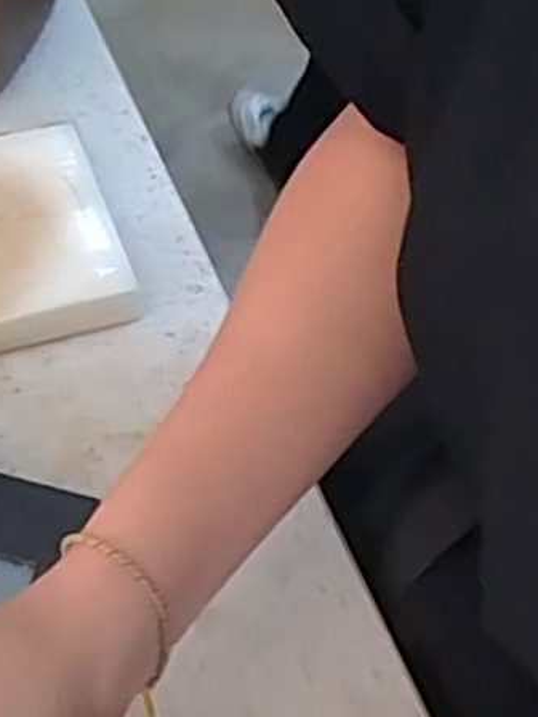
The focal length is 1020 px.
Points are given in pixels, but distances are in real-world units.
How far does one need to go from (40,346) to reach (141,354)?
0.151ft

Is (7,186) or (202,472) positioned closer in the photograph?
(202,472)

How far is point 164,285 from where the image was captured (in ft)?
1.584

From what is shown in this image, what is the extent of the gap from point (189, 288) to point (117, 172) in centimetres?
8.3

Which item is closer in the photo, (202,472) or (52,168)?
(202,472)

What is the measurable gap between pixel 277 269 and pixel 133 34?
1402mm

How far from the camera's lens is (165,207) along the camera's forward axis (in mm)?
513

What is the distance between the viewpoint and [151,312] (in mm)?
474

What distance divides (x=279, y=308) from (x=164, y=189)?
0.223 m

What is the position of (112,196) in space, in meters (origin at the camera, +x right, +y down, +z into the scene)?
(-0.081, -0.084, 0.512)

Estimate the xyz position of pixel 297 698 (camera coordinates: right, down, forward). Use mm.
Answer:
(9, 123, 382)

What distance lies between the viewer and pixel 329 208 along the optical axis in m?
0.325

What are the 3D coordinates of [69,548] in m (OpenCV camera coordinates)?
(-0.057, 0.054, 0.291)

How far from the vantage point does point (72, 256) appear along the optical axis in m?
0.464

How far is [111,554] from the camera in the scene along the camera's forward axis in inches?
10.97

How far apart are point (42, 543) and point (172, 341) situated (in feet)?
0.388

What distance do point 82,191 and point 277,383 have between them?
0.218 meters

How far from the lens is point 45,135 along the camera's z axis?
50.5cm

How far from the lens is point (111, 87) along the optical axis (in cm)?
55.4

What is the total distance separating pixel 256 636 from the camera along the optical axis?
39.2 centimetres
